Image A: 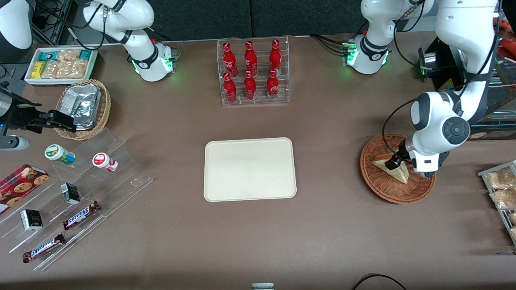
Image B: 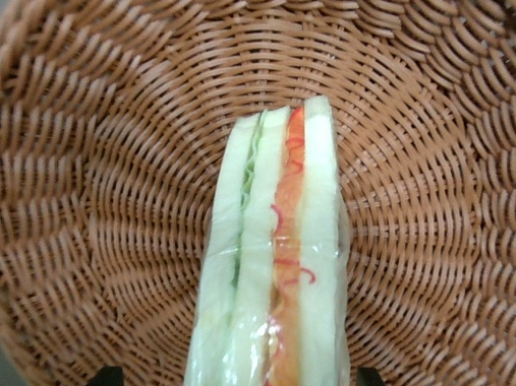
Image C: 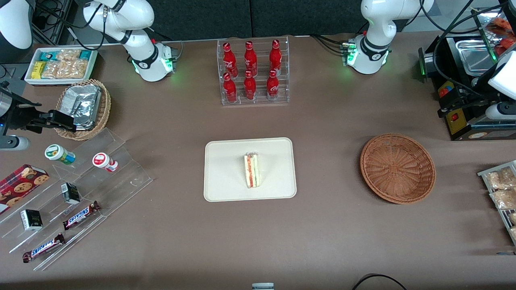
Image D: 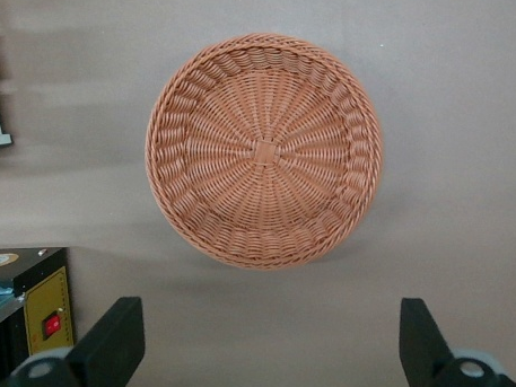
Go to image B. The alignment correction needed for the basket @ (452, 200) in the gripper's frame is 4 in to the right and 3 in up.
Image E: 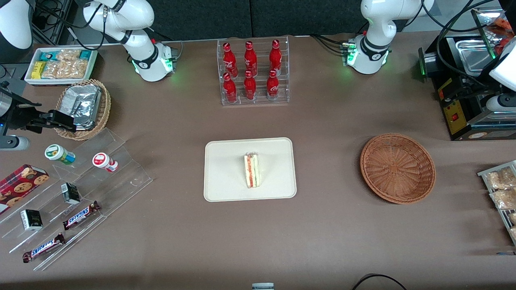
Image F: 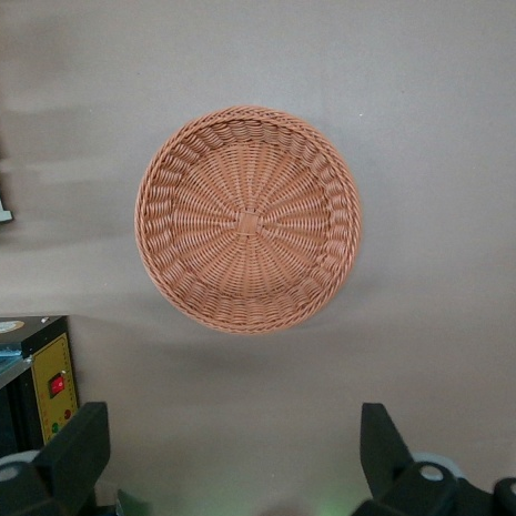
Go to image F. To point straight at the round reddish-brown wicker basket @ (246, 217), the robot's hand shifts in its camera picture up.
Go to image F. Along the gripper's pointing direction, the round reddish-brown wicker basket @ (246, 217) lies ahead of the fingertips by 18 in.
